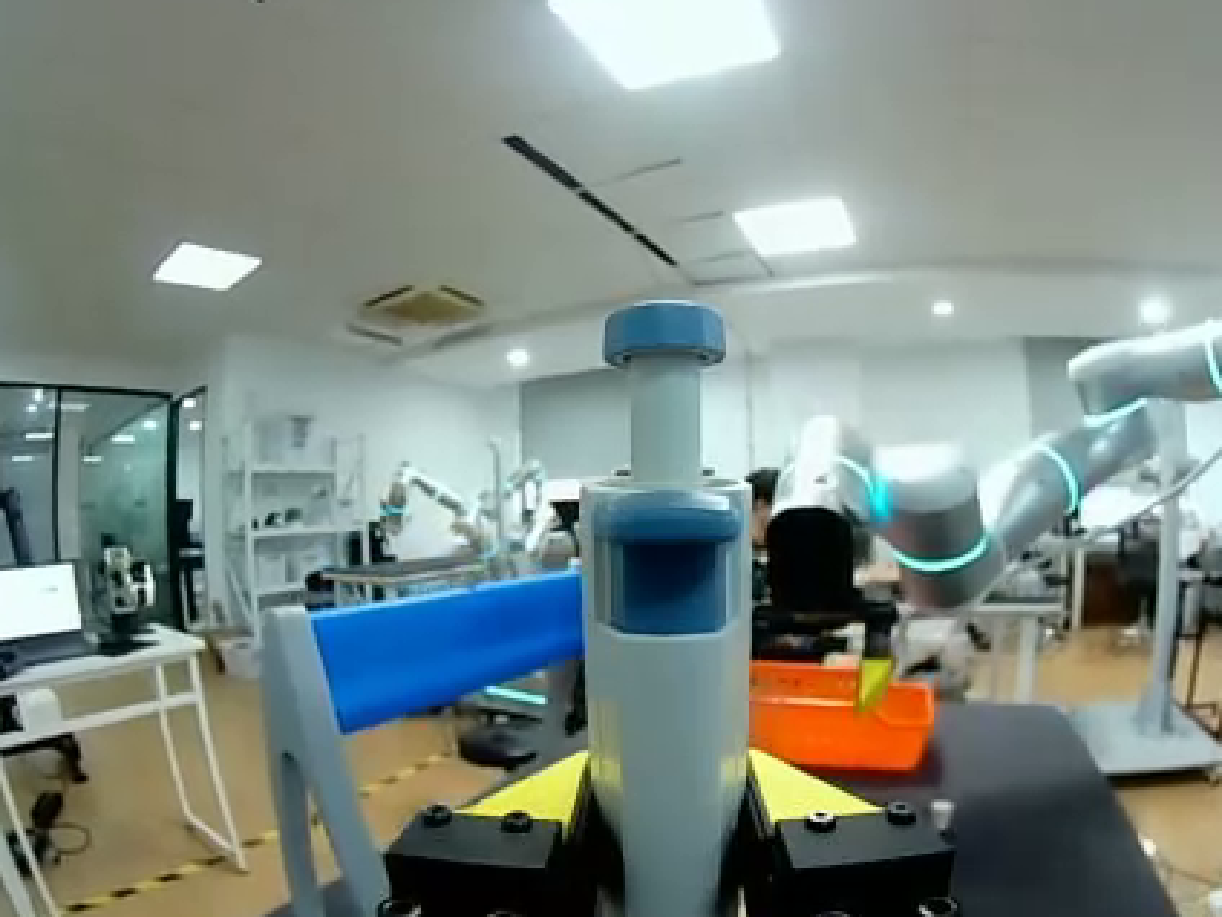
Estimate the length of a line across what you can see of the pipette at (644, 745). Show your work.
True span: about 2.6 cm
Edges: (588, 748), (746, 742)
Apparent span = sqrt((746 - 588)^2 + (748 - 742)^2) = 158 px
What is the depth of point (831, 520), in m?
0.43
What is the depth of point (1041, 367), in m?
4.66
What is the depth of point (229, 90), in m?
1.34
